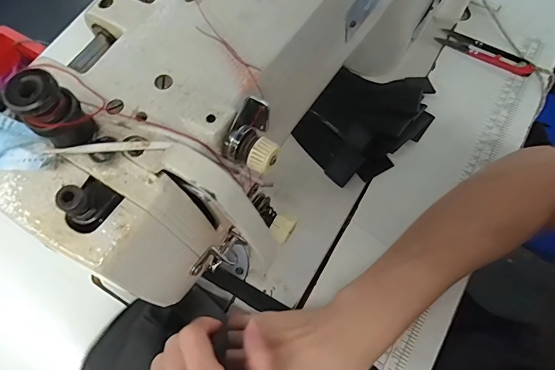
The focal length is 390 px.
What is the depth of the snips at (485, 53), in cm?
42.4
